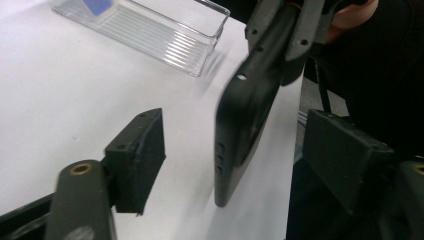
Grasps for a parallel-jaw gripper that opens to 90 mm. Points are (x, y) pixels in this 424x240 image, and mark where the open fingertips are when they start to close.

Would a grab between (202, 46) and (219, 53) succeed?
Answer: Yes

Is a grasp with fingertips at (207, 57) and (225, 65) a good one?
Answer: No

